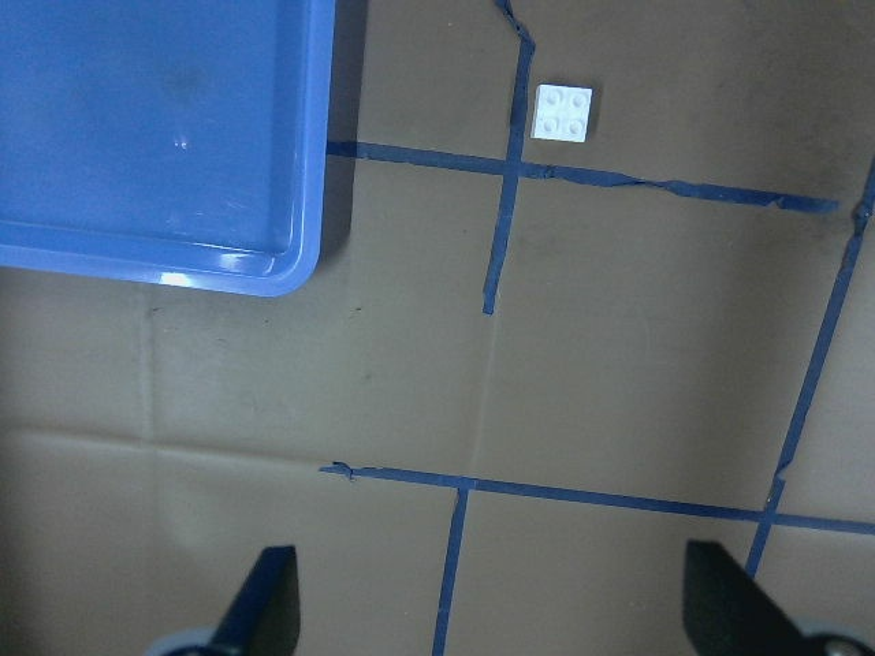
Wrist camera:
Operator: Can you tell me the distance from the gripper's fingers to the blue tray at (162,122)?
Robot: Roughly 378 millimetres.
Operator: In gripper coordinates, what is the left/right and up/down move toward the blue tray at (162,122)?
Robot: 197 millimetres to the left, then 170 millimetres up.
